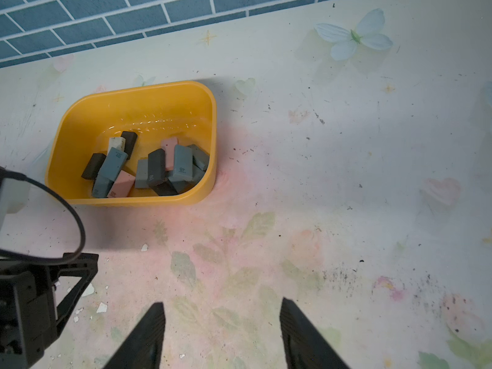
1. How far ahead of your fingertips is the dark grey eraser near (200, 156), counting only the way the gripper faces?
23.3 centimetres
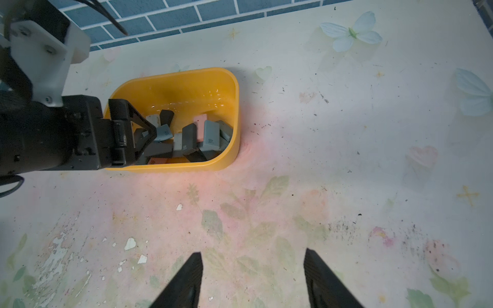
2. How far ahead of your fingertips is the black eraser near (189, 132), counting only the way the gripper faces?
20.9 centimetres
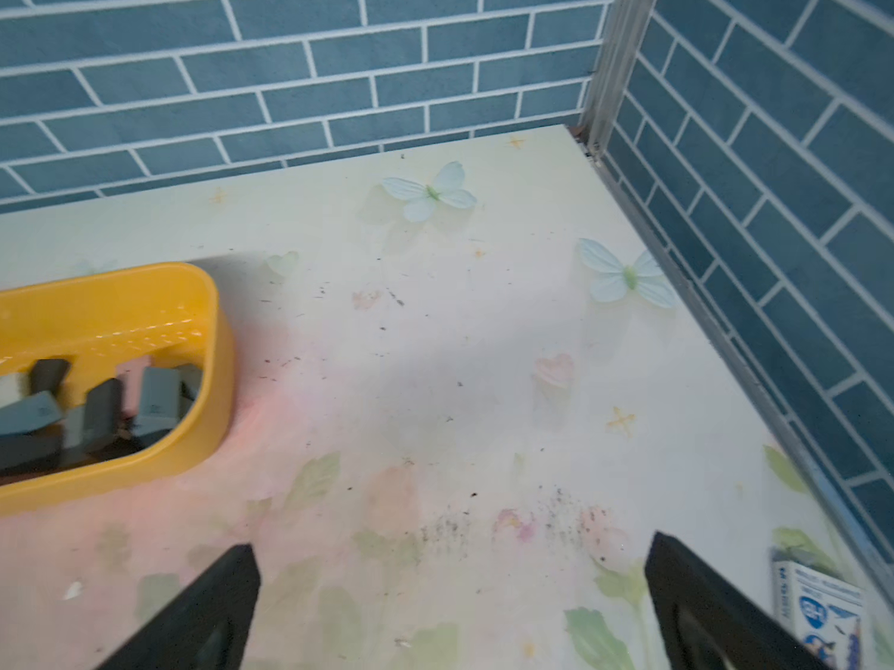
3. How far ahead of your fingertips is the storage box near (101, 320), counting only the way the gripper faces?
26.3 centimetres
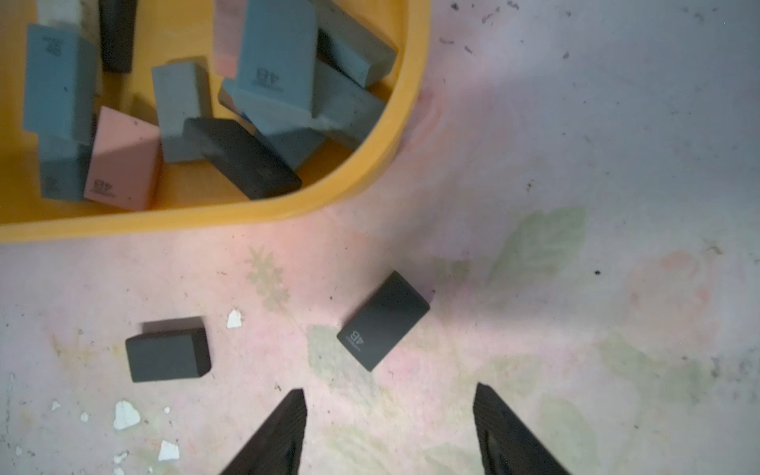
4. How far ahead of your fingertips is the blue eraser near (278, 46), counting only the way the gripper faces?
5.0 centimetres
